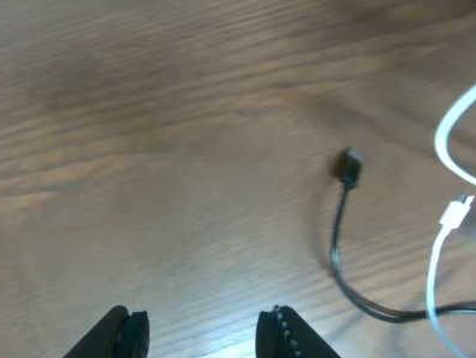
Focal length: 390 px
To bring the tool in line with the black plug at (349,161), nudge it right.
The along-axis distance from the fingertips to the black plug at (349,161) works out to 24.1 cm.
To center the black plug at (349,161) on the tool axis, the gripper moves 12.5 cm to the right and 5.3 cm down.
